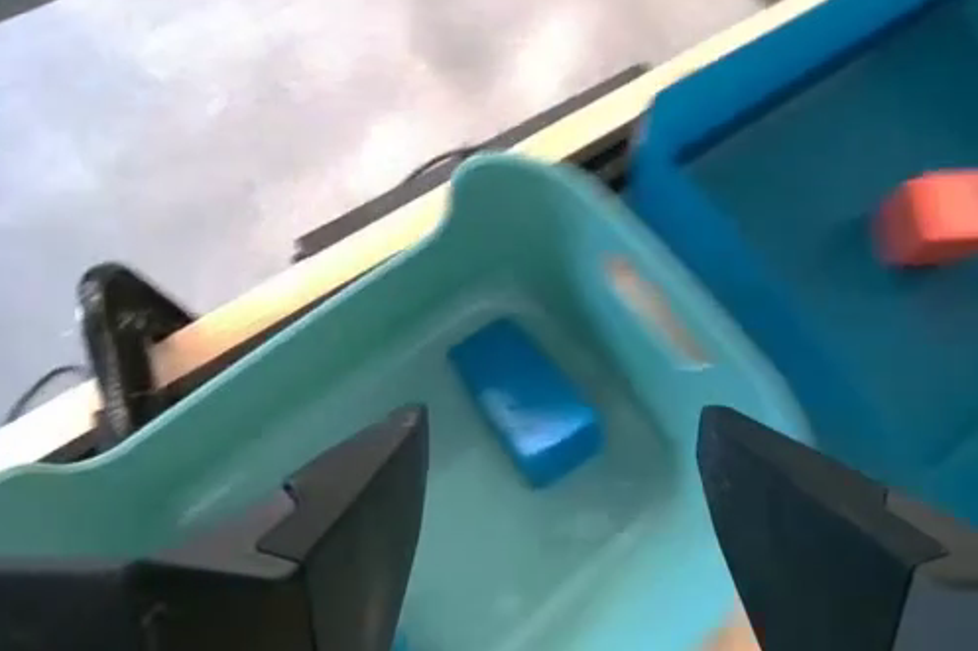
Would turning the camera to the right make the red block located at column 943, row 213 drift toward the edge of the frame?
no
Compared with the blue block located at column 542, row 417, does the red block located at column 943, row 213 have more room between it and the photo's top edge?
no
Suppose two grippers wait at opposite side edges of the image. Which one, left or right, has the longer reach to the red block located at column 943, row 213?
left
